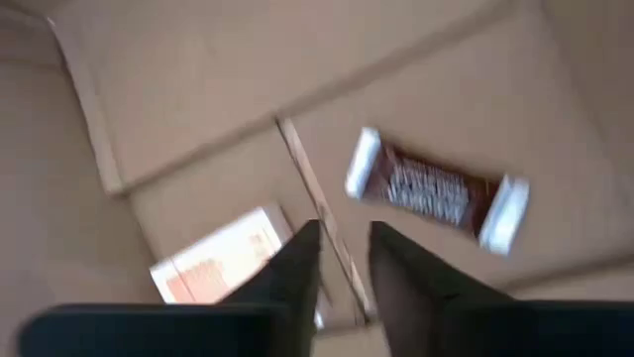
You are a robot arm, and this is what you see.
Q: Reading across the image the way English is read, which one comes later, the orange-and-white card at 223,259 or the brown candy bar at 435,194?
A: The brown candy bar.
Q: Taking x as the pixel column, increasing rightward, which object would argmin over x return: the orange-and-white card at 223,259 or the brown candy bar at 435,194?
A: The orange-and-white card.
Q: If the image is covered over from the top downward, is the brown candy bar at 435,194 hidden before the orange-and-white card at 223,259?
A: Yes.
